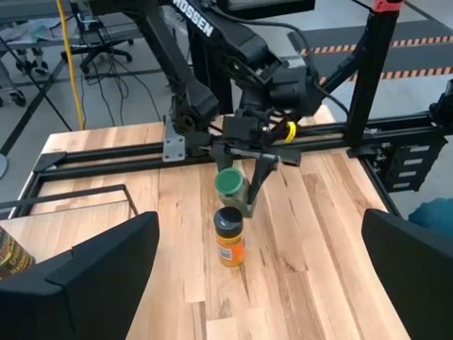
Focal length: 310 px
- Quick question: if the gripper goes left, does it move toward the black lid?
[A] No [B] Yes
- B
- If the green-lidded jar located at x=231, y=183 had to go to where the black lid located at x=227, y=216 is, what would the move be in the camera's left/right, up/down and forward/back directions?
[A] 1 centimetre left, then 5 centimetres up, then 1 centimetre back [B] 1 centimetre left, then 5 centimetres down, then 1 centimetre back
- B
